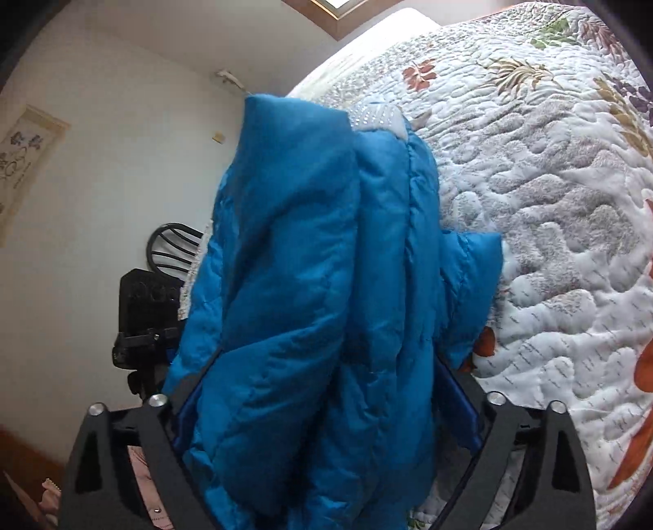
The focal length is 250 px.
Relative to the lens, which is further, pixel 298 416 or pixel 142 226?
pixel 142 226

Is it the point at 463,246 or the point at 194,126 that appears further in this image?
the point at 194,126

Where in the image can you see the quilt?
(551, 204)

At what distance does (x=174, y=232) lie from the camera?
1254 millimetres

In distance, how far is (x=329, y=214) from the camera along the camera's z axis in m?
0.069

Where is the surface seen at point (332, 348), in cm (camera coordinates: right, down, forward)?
(0.2, 2.0, 6.8)

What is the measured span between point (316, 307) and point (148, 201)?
5.299 feet

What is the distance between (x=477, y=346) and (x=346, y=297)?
75 millimetres

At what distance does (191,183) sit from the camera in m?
1.400

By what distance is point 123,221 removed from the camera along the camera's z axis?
106.3 cm

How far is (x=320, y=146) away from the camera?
68 millimetres

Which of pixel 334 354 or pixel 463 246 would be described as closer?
pixel 334 354

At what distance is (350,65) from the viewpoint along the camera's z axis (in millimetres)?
474

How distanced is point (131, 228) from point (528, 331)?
160.8cm

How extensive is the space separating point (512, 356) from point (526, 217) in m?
0.069

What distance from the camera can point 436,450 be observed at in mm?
86

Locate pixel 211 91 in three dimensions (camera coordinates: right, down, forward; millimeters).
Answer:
(-966, -1578, 1508)

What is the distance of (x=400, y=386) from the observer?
0.243 feet
